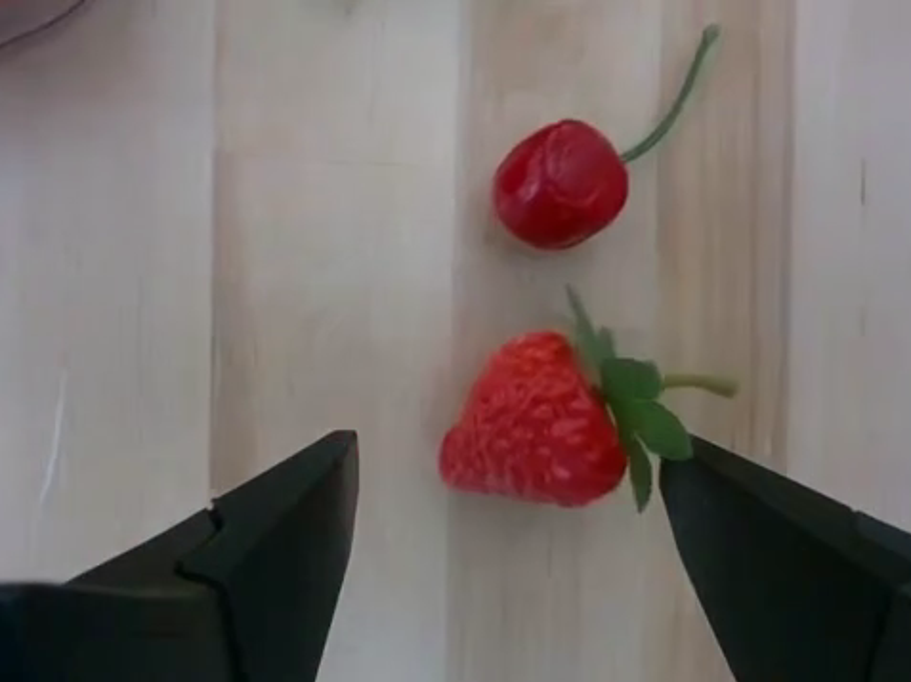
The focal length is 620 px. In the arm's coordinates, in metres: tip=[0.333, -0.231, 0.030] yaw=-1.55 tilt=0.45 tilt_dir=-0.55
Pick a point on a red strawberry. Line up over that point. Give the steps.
Red strawberry: at (531, 421)
Where the gripper would land: (512, 457)
Gap right in the picture ≈ 0.000 m
Gap up in the picture ≈ 0.007 m
Picture right, in the arm's axes = (cos(yaw), sin(yaw)) = (cos(-1.55), sin(-1.55)) = (0.021, -1.000)
Picture up, in the arm's axes = (-sin(yaw), cos(yaw)) = (1.000, 0.021)
Move = gap right × picture right + gap up × picture up = 0.000 × (0.021, -1.000) + 0.007 × (1.000, 0.021) = (0.007, 0.000) m
Target = tip + move = (0.333, -0.231) + (0.007, 0.000) = (0.340, -0.231) m
Distance to move = √(0.007² + 0.000²) = 0.007 m
Already lined up (within 0.02 m)? 0.007 < 0.02, so yes
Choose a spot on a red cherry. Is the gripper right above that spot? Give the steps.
Red cherry: at (562, 186)
Where the gripper would land: (512, 457)
Gap right in the picture ≈ 0.008 m
Gap up in the picture ≈ 0.048 m
Picture right, in the arm's axes = (cos(yaw), sin(yaw)) = (cos(-1.55), sin(-1.55)) = (0.021, -1.000)
Picture up, in the arm's axes = (-sin(yaw), cos(yaw)) = (1.000, 0.021)
Move = gap right × picture right + gap up × picture up = 0.008 × (0.021, -1.000) + 0.048 × (1.000, 0.021) = (0.048, -0.007) m
Target = tip + move = (0.333, -0.231) + (0.048, -0.007) = (0.381, -0.238) m
Distance to move = √(0.048² + (-0.007)²) = 0.049 m
Lined up (within 0.02 m)? 0.049 ≥ 0.02, so no
